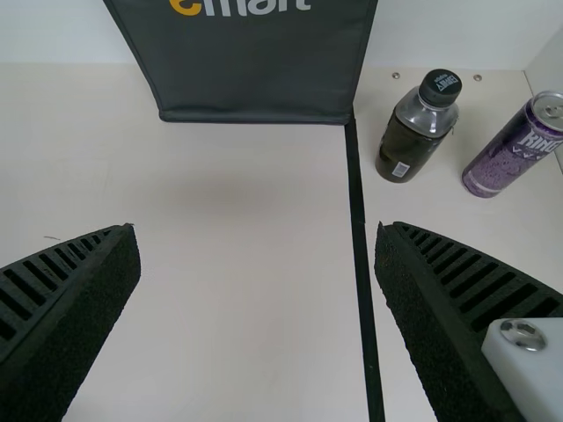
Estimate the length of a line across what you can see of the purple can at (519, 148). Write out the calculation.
Physical span ≈ 5.6 cm
Opposite edges: (503, 127), (532, 165)
Apparent span = sqrt((532 - 503)^2 + (165 - 127)^2) = 48 px
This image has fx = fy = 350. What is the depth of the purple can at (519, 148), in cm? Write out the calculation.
Depth = focal length * physical span / apparent span = 350 * 5.6 / 48 = 40.8 cm
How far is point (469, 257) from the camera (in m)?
0.086
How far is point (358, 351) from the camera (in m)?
0.404
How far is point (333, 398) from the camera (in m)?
0.382
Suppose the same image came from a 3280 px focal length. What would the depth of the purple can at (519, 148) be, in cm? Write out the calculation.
Depth = focal length * physical span / apparent span = 3280 * 5.6 / 48 = 382.7 cm
